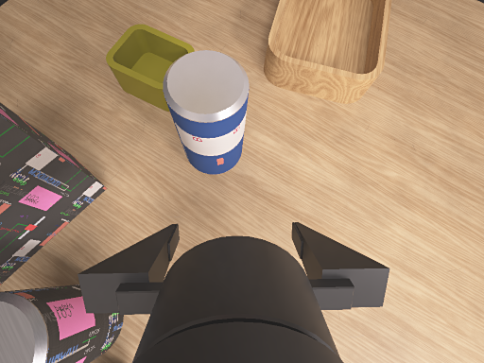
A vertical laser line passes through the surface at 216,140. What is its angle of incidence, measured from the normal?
90 deg

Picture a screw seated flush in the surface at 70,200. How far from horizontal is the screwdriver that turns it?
0 deg

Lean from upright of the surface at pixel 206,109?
89 deg

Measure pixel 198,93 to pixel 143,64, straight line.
8 inches

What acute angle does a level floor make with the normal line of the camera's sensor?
71 deg

